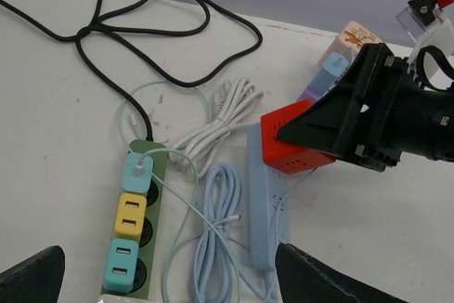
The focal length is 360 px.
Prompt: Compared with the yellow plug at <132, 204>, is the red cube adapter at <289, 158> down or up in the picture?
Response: Up.

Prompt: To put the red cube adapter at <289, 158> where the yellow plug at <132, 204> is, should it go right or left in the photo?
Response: Left.

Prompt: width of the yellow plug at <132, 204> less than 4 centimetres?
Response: Yes.

